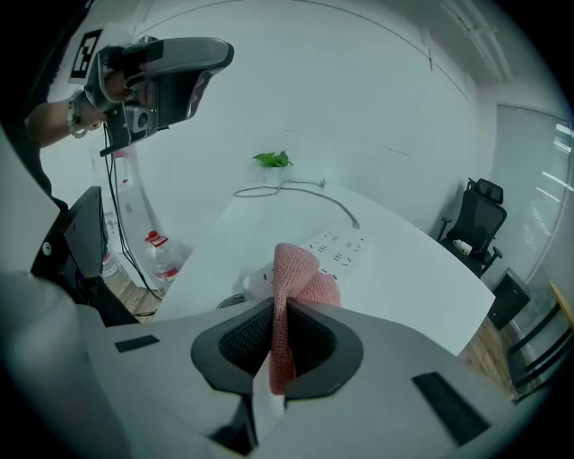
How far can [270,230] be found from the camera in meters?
0.31

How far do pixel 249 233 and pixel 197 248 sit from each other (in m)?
0.11

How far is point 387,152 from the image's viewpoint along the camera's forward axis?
2.586 feet

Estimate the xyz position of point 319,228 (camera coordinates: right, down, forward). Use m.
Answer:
(0.080, -0.006, 0.326)

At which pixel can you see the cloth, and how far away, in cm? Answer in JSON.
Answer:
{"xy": [293, 280], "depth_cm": 10.8}

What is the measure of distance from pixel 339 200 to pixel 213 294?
1.767 ft

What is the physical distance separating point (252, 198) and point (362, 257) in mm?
446

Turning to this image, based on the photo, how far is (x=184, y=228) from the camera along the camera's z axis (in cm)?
90.5

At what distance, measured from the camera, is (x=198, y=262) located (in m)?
0.20

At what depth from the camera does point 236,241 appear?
263mm

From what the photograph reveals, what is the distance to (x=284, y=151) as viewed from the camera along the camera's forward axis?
2.461 feet

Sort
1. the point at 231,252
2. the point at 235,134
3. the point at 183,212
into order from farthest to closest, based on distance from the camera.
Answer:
the point at 183,212 → the point at 235,134 → the point at 231,252

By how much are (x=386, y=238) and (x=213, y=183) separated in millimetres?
923

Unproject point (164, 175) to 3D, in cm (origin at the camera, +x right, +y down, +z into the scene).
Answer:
(-82.8, -37.5, 69.9)

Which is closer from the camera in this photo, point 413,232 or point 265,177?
point 413,232

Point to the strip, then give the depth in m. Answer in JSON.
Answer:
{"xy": [334, 250], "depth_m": 0.197}

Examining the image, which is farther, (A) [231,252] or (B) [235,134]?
(B) [235,134]

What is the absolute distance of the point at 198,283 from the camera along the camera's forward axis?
0.548ft

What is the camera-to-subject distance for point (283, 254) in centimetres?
12.2
